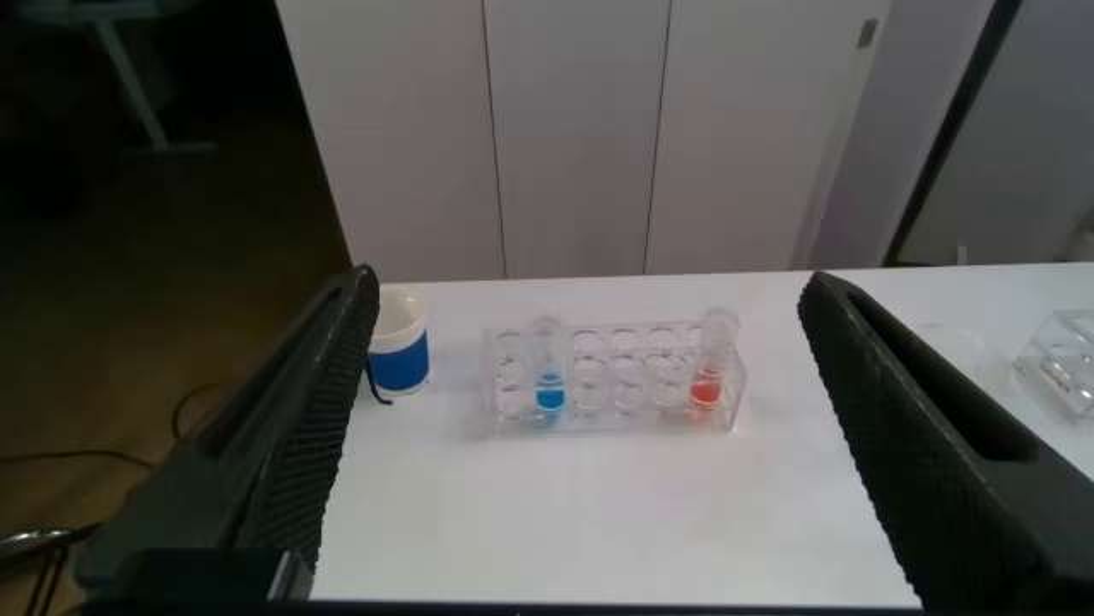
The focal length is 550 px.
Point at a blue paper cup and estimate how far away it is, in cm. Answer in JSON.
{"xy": [400, 348], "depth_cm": 52.6}
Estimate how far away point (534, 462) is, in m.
0.503
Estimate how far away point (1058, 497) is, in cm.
6.7
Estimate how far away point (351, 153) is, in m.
1.235
